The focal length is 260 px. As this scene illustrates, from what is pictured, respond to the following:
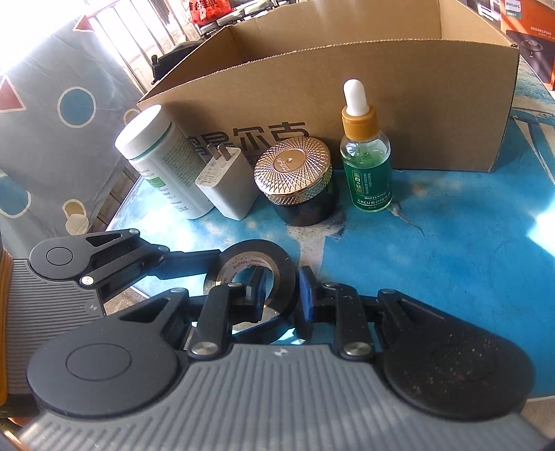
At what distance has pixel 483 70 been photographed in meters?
0.10

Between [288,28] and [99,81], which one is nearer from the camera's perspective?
[288,28]

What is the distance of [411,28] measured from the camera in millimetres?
250

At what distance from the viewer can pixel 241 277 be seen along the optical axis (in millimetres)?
173

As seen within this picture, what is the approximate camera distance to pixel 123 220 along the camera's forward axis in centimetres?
32.1

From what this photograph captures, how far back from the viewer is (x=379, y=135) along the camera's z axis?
14.6cm

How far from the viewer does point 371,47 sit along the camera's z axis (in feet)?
0.41

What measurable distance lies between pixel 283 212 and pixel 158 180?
4.48 inches

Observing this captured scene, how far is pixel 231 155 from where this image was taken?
21.3 cm

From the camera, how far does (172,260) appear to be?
0.16 m

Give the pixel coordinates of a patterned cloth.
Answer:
[51, 138]

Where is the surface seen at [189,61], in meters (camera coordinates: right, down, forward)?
(-0.114, -0.185, 0.269)

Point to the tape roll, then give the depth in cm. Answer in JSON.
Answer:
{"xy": [277, 256], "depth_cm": 15.4}

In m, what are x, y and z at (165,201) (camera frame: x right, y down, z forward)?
(-0.144, -0.012, 0.303)

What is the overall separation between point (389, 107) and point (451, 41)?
67 millimetres

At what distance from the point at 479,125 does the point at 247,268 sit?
196mm

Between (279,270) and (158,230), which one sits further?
(158,230)

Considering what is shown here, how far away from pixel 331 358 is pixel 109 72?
5.255 ft

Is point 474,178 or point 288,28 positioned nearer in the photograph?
point 474,178
